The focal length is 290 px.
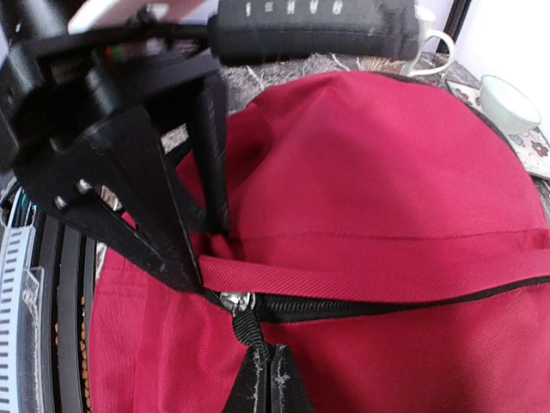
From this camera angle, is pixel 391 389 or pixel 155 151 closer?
pixel 155 151

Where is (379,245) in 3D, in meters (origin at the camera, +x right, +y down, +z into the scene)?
(0.060, 0.021, 0.149)

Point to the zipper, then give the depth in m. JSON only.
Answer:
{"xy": [387, 305], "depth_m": 0.126}

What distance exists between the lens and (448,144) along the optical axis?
191mm

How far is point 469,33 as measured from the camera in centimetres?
49.6

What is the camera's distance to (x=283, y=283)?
111mm

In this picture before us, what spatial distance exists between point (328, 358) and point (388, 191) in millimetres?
102

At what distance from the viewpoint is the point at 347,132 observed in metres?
0.196

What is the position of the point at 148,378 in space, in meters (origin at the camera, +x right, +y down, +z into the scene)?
(-0.058, 0.083, 0.119)

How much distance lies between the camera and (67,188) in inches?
3.37

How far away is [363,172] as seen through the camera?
17.6 centimetres

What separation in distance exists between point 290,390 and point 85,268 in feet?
0.802

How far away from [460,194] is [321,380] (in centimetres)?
14.2

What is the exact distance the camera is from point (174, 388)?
0.107m

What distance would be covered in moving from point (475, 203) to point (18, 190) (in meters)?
0.462

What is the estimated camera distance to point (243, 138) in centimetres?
20.4

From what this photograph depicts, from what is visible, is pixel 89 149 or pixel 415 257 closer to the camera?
pixel 89 149

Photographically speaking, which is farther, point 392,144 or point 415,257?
point 392,144

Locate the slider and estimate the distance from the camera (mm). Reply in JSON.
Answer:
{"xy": [230, 301], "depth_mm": 113}
